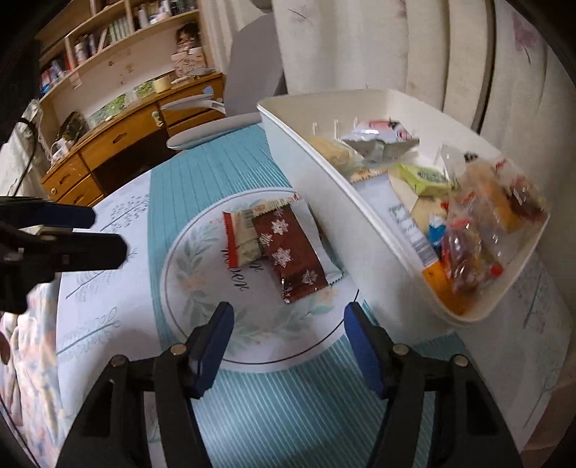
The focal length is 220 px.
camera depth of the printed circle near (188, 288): 191 mm.
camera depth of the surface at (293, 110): 267 mm.
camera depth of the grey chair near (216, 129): 377 mm.
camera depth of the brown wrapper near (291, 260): 178 mm.
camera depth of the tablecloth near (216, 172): 302 mm.
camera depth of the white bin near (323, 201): 168 mm.
